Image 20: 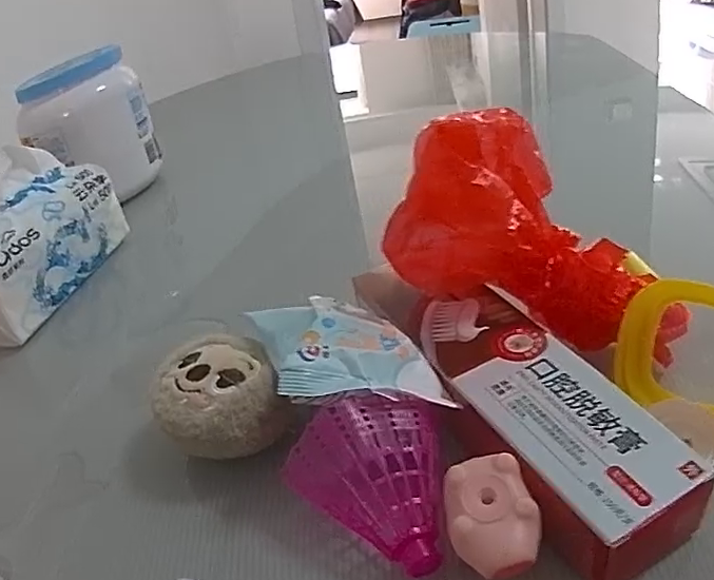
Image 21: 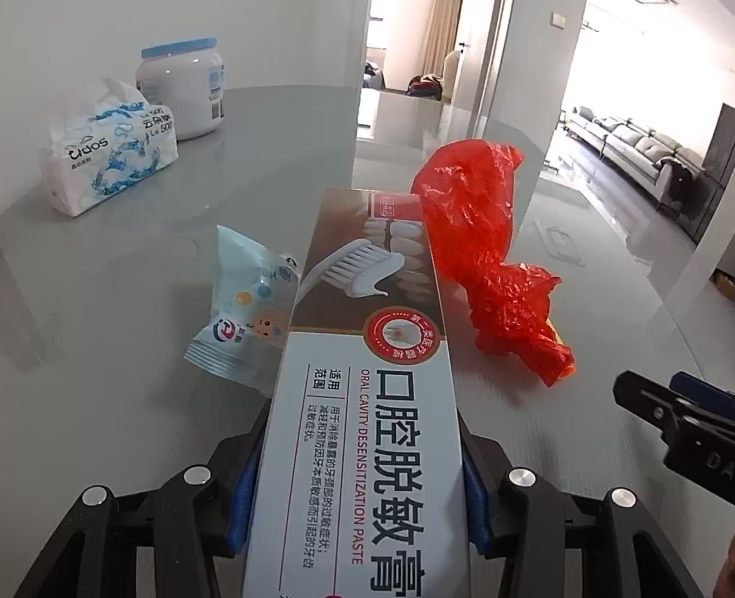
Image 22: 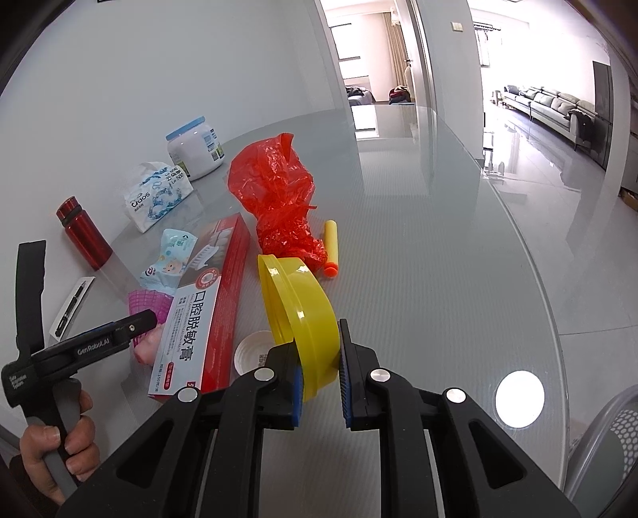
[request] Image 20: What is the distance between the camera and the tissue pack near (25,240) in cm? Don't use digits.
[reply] forty-six centimetres
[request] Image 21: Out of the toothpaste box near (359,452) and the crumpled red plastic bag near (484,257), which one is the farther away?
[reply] the crumpled red plastic bag
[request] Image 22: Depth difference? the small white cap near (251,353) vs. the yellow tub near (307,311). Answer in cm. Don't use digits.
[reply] seven centimetres
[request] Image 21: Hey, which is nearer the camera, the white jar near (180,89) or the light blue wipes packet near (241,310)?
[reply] the light blue wipes packet
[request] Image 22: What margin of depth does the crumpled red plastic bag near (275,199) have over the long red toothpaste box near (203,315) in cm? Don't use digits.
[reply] seven centimetres
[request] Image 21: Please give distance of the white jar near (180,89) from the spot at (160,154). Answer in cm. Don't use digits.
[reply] thirteen centimetres
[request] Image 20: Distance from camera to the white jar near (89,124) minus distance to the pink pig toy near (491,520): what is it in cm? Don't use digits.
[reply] thirty-nine centimetres
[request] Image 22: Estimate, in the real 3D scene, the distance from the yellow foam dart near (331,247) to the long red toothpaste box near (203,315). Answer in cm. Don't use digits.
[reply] thirteen centimetres
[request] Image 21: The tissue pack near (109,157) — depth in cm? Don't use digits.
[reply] twenty-nine centimetres
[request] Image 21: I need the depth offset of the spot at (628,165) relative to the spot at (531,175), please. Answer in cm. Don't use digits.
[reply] three hundred sixteen centimetres
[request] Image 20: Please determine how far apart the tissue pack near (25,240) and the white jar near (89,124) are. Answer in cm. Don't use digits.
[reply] nineteen centimetres
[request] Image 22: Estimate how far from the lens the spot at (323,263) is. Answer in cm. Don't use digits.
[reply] twenty-one centimetres
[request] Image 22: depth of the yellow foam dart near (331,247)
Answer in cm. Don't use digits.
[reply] twenty-three centimetres
